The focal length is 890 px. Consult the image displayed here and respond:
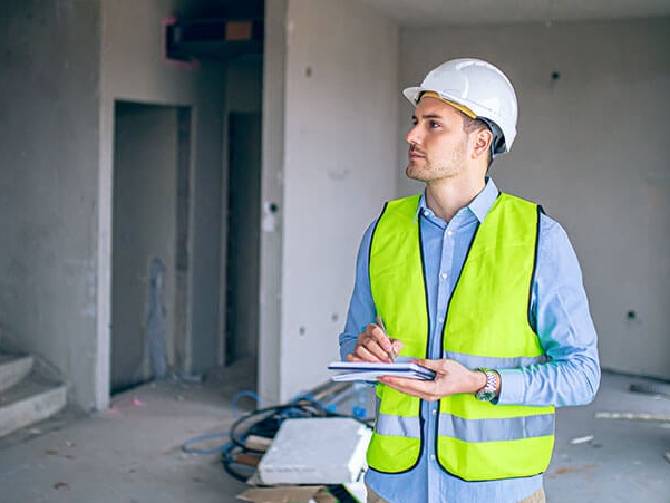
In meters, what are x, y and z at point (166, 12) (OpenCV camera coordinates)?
(-1.16, -1.64, 6.10)

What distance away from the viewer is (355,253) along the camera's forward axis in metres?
6.81

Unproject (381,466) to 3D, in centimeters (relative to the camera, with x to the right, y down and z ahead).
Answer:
(10, 48, 198)

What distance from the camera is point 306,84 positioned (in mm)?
5808

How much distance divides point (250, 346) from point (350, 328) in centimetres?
553

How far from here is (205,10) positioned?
21.3 feet

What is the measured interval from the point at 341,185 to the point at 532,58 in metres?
2.06

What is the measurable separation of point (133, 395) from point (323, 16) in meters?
2.90

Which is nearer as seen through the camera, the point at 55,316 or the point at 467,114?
the point at 467,114

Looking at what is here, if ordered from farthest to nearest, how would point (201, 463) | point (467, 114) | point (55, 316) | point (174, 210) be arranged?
point (174, 210)
point (55, 316)
point (201, 463)
point (467, 114)

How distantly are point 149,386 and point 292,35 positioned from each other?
2.69 meters

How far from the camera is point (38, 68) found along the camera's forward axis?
5613 mm

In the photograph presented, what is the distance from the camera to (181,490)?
4.29m

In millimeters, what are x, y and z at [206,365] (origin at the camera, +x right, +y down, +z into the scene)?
(-1026, 910, 7106)

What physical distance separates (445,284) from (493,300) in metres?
0.12

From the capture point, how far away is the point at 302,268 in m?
5.91

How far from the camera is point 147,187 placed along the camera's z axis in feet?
22.4

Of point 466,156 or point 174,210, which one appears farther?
point 174,210

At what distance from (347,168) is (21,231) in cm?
232

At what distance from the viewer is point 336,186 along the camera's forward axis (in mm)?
6365

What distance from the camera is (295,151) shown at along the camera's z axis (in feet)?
18.7

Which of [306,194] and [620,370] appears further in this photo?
[620,370]

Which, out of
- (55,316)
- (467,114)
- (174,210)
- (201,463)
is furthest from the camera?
(174,210)
